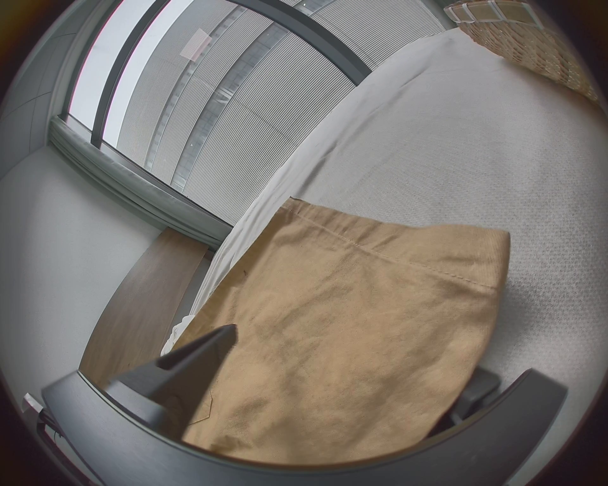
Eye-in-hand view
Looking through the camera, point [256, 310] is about 16.4 centimeters away.
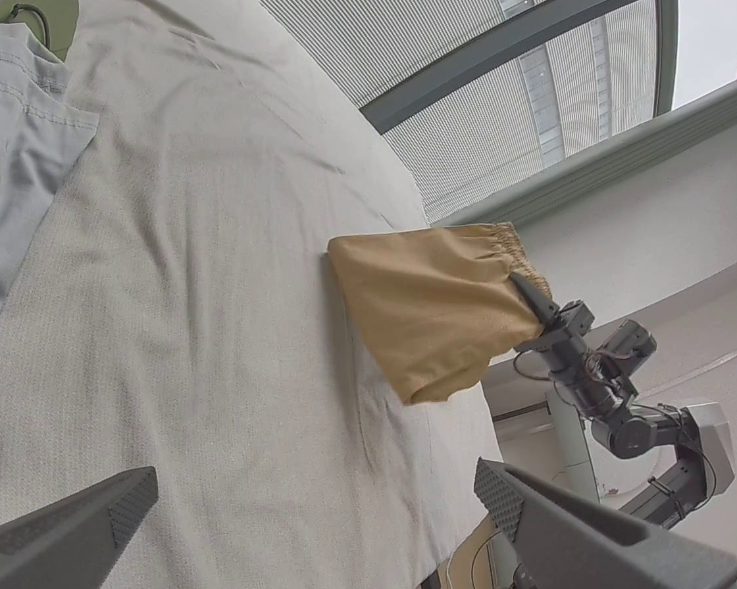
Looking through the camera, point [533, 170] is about 189.5 centimeters away.
